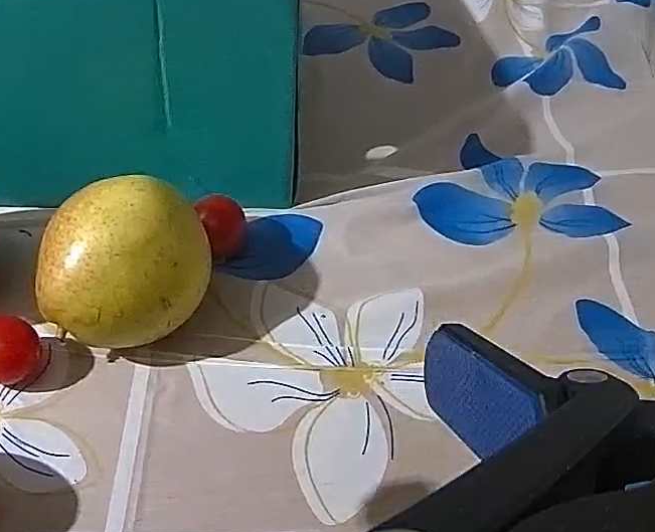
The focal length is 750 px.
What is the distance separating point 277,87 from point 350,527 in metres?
0.168

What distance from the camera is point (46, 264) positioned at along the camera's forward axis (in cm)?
25.0

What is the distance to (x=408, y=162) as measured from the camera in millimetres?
368

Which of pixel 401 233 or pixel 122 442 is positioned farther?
pixel 401 233

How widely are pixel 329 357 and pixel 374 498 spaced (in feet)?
0.200

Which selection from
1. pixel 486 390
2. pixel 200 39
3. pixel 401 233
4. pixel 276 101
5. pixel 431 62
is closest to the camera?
pixel 486 390

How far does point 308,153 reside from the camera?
37.0cm

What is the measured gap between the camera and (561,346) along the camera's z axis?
0.292m

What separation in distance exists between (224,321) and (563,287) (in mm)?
144

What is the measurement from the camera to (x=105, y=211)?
248 millimetres

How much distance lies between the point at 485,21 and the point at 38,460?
1.291 feet

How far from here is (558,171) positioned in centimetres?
36.9

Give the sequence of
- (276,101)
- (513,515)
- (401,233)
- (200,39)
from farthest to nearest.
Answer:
(401,233), (276,101), (200,39), (513,515)

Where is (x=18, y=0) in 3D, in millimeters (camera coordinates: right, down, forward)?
(-115, -99, 253)

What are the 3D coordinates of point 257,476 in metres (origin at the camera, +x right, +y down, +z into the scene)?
(-0.021, 0.071, 0.245)

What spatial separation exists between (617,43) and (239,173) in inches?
11.17

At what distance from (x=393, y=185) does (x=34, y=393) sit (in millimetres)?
186

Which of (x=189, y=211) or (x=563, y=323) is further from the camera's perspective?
(x=563, y=323)

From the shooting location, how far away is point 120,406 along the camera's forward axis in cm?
25.9

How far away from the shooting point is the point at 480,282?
12.37 inches

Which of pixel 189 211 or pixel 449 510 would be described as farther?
pixel 189 211

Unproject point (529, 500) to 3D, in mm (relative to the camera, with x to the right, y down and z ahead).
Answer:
(21, 24, 71)

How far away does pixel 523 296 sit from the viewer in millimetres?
310
